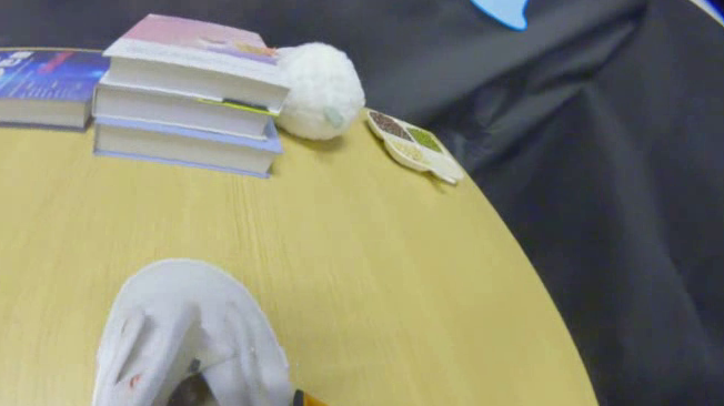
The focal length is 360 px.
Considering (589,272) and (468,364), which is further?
(589,272)

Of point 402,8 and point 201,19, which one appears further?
point 402,8

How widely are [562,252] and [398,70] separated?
26.24 inches

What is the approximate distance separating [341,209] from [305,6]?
0.501m

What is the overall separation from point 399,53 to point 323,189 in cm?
49.6

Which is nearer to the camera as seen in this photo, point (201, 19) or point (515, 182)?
point (201, 19)

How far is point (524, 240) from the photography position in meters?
0.974

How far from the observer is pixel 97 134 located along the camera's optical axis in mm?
242

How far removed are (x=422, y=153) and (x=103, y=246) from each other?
49.0cm

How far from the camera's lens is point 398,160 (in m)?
0.546

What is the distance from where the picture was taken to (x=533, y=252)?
950mm

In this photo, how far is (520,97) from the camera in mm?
861

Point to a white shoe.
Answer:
(185, 359)

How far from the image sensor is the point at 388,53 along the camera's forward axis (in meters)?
0.708

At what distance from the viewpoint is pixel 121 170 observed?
0.256 m

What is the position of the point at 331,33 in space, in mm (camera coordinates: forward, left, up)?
(649, 40, 386)

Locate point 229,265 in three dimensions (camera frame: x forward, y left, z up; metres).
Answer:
(0.234, 0.090, -0.048)

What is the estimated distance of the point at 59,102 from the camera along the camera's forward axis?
0.750ft
